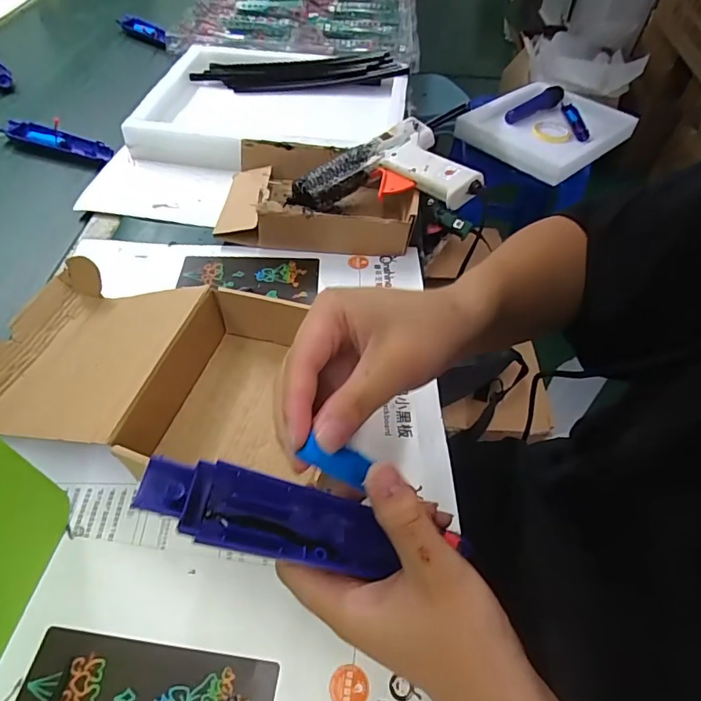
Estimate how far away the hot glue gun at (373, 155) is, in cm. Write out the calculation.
Edge pixels: (293, 183), (484, 180)
Actual span: about 21.6 cm
Span in the image = sqrt((484 - 293)^2 + (183 - 180)^2) = 191 px
Focal length: about 490 px
Depth = focal length * actual span / span in the image = 490 * 21.6 / 191 = 55.4 cm
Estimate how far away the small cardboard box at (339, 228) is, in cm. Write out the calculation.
Edge pixels: (229, 191), (418, 208)
Actual span: about 22.3 cm
Span in the image = sqrt((418 - 229)^2 + (208 - 191)^2) = 190 px
Depth = focal length * actual span / span in the image = 490 * 22.3 / 190 = 57.5 cm
